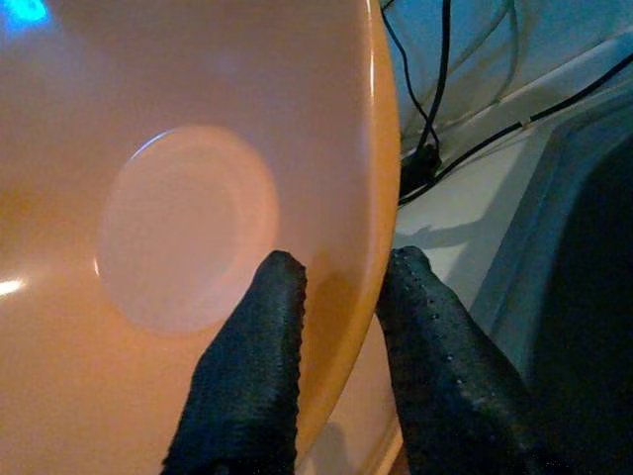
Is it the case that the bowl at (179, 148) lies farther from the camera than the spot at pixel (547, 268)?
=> No.
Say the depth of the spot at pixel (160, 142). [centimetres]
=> Depth: 18.1 centimetres.
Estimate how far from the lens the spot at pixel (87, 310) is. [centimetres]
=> 17.7 centimetres or so.
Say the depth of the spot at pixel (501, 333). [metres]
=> Approximately 0.189 metres.
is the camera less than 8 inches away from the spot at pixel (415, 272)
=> Yes.
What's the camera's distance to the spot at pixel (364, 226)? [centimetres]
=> 8.7 centimetres.
